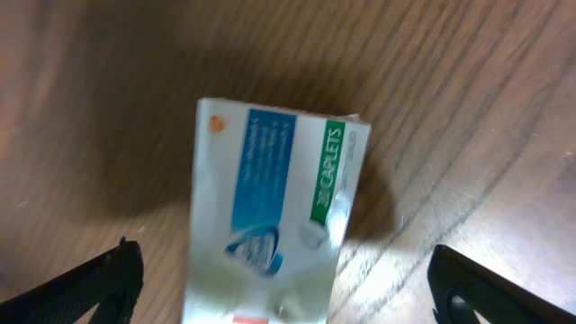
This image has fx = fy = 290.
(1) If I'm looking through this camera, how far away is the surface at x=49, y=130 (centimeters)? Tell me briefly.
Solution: Looks like 12.2 cm.
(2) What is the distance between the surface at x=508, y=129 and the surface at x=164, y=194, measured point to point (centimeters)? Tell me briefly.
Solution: Roughly 13.4 cm in a straight line.
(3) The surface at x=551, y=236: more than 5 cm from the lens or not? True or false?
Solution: True.
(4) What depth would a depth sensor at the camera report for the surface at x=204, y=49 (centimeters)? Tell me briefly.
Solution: 10.9 cm.
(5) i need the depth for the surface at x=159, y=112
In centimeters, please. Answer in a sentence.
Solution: I'd say 11.5 cm.
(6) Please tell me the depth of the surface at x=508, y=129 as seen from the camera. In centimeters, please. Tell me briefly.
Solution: 10.3 cm from the camera.
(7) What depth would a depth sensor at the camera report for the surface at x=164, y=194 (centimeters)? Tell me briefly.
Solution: 12.1 cm or so.
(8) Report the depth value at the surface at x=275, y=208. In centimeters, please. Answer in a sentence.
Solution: Its depth is about 8.5 cm.
